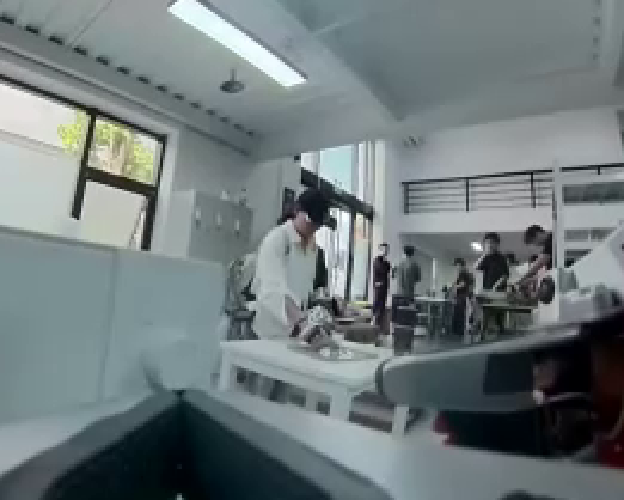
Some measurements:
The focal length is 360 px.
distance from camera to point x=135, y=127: 11 feet
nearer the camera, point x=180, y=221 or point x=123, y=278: point x=123, y=278
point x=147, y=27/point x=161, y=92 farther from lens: point x=161, y=92
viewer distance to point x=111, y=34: 7 feet
